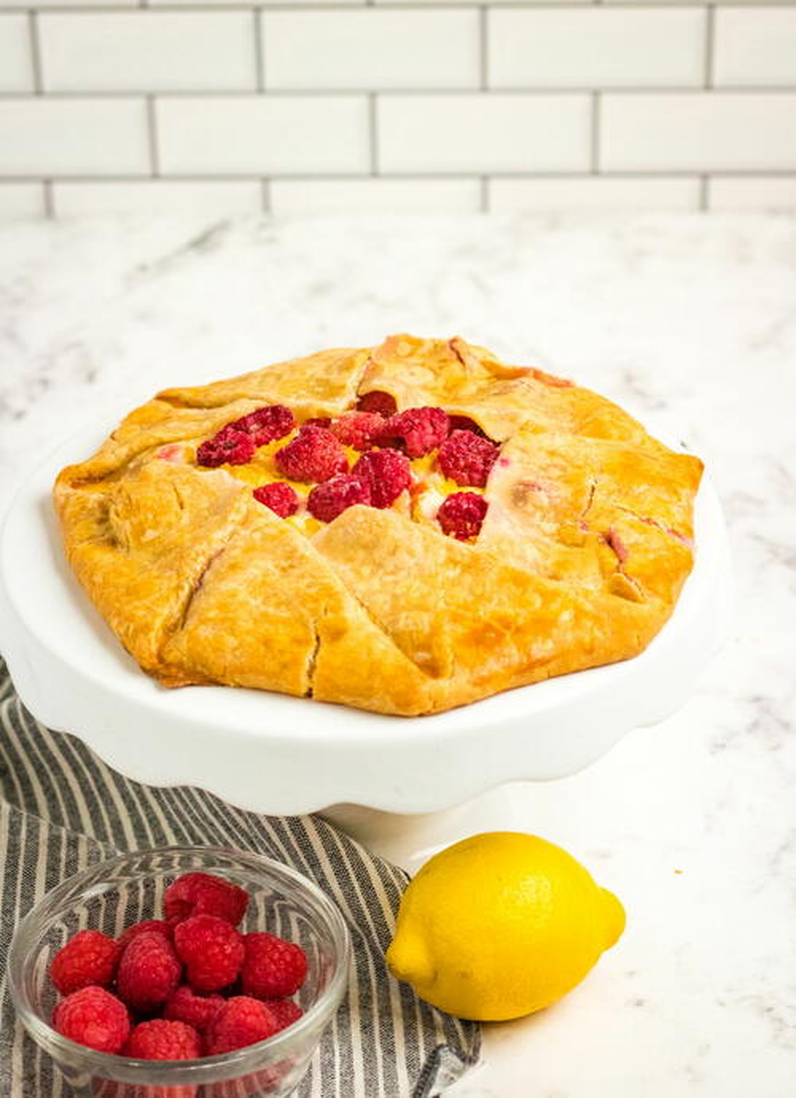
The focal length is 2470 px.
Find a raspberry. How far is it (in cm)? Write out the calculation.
Position in the image: (148, 971)
Opposite edges: (137, 1009), (158, 931)
Span in the image = √((158 - 137)² + (1009 - 931)²) = 81 px
Real span ≈ 2.7 cm
Depth = focal length × real span / span in the image = 2470 × 2.7 / 81 = 82.3 cm
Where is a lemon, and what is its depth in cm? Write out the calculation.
Position in the image: (502, 926)
Opposite edges: (387, 953), (616, 899)
Span in the image = √((616 - 387)² + (953 - 899)²) = 235 px
Real span ≈ 8.2 cm
Depth = focal length × real span / span in the image = 2470 × 8.2 / 235 = 86.2 cm
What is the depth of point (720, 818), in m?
0.981
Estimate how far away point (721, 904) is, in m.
0.930
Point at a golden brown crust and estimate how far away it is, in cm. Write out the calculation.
Position in the image: (384, 565)
Opposite edges: (69, 551), (690, 532)
Span in the image = √((690 - 69)² + (551 - 532)²) = 621 px
Real span ≈ 22.9 cm
Depth = focal length × real span / span in the image = 2470 × 22.9 / 621 = 91.1 cm
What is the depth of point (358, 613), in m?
0.883
